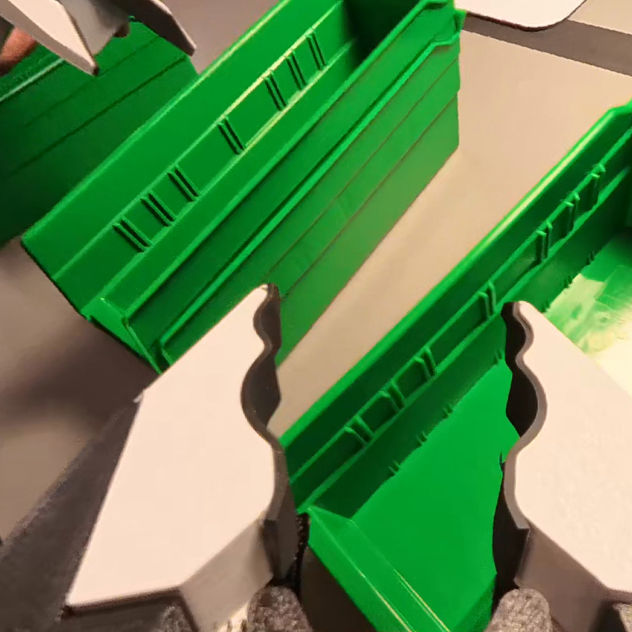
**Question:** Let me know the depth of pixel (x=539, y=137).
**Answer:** 368 millimetres.

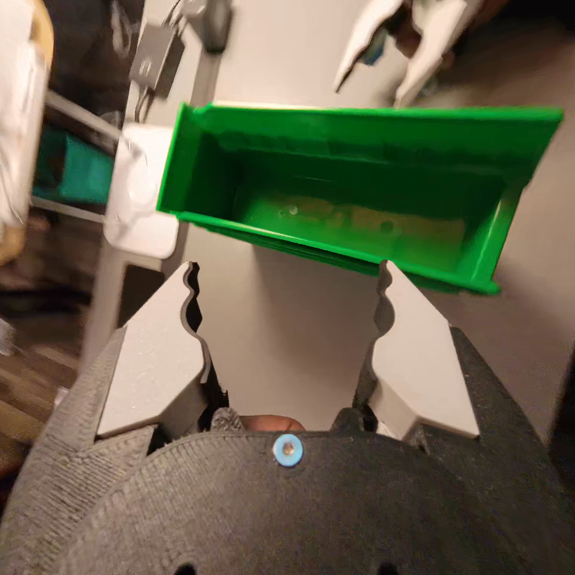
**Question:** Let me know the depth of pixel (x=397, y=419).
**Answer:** 63 millimetres.

